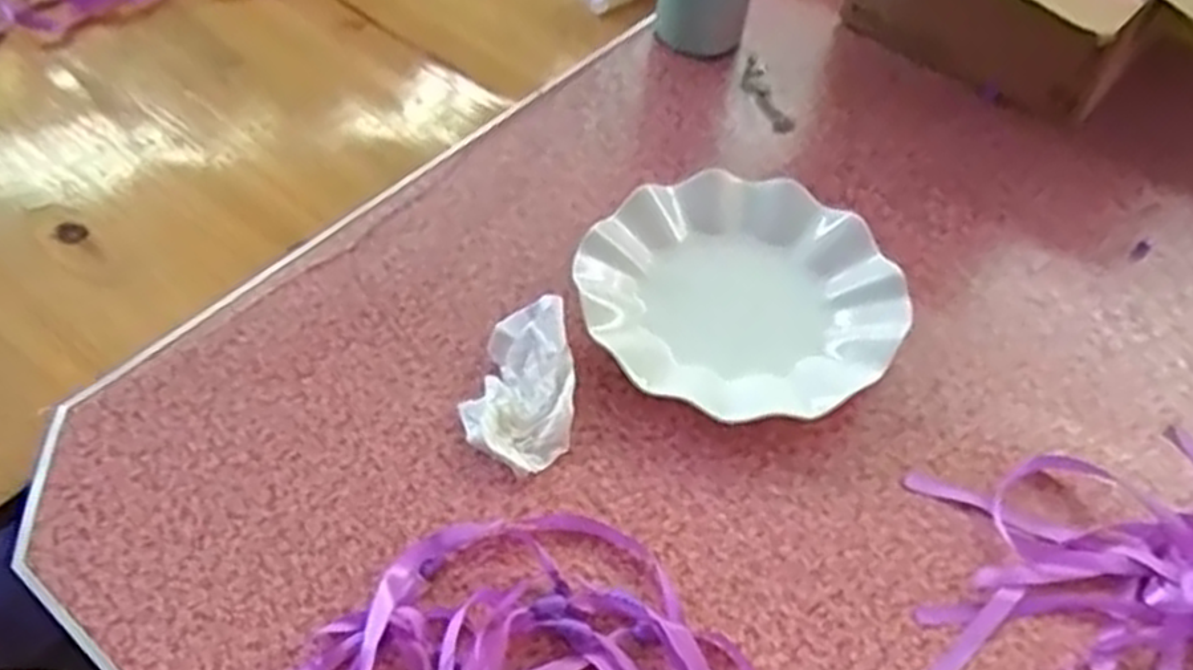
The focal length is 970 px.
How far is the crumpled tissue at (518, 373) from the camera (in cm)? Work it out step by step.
Opposite edges: (561, 297), (491, 457)
Actual size ≈ 9.6 cm
Apparent size = √((561 - 491)² + (457 - 297)²) = 175 px
Distance = focal length · actual size / apparent size = 970 · 9.6 / 175 = 53.2 cm
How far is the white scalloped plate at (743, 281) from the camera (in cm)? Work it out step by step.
Opposite edges: (575, 288), (908, 288)
Actual size ≈ 19.8 cm
Apparent size = 908 - 575 = 333 px
Distance = focal length · actual size / apparent size = 970 · 19.8 / 333 = 57.7 cm
